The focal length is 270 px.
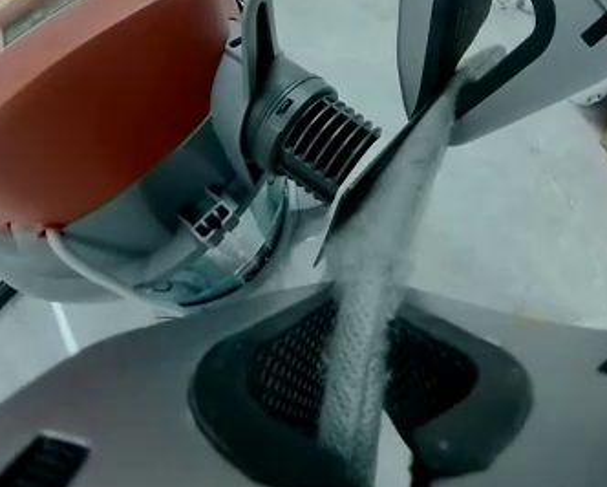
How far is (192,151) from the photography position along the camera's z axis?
13.2cm

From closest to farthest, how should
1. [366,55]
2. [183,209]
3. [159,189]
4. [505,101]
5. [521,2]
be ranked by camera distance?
[505,101] → [159,189] → [183,209] → [366,55] → [521,2]

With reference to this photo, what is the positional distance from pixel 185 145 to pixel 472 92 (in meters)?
0.138

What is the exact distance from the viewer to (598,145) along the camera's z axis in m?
0.573

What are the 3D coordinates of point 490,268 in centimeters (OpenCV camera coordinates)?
(37.3, 7.2, 50.2)

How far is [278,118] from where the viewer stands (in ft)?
0.358

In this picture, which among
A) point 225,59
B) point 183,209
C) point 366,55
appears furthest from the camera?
point 366,55

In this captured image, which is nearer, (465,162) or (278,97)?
(278,97)

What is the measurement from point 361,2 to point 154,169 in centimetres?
99.1

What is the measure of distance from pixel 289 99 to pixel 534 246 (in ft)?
2.175

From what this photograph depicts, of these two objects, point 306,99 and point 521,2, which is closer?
point 306,99

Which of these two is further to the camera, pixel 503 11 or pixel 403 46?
pixel 503 11

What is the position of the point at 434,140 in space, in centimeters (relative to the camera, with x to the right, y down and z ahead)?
(5.6, -4.2, 10.3)

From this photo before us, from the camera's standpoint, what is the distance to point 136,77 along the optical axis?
0.089 metres

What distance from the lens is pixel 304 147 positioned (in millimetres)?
114

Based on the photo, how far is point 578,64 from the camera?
5.1 cm

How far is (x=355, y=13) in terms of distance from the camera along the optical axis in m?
0.666

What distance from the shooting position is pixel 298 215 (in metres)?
0.512

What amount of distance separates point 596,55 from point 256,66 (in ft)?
0.454

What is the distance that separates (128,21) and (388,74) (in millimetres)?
706

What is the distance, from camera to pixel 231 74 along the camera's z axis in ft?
0.356

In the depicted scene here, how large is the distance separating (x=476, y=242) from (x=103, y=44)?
0.619 metres

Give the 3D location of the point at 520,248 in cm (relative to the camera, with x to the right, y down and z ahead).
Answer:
(46.5, 4.0, 50.9)
